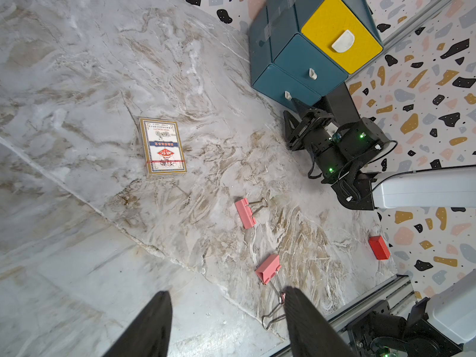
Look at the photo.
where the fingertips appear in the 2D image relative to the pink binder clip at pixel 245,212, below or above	below
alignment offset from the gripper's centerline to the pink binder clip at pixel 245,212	1.2 inches to the right; 4.5 inches down
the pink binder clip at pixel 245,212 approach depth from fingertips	9.4 inches
